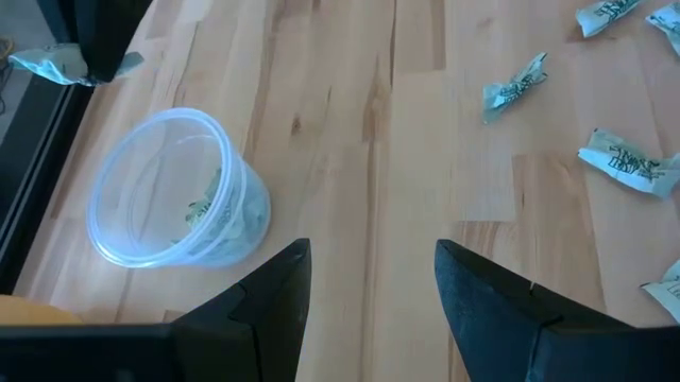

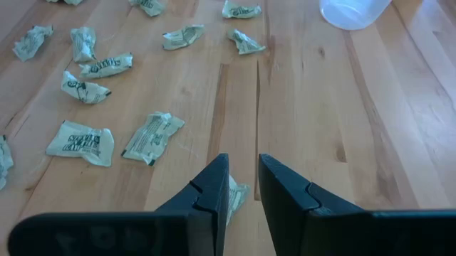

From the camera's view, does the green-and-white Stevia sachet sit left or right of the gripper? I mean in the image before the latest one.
right

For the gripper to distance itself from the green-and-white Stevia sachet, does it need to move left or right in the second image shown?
right

